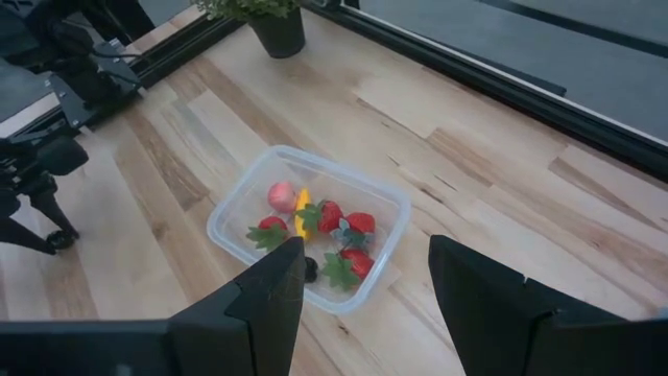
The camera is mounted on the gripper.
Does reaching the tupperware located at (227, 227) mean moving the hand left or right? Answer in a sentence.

Horizontally, the tupperware located at (227, 227) is offset from the gripper to the left.

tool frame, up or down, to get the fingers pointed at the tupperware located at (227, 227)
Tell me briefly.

Move the gripper down.

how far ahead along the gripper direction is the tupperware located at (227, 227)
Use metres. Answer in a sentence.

Measured along the approach axis, the fingertips are short of the tupperware located at (227, 227) by 0.206 metres.

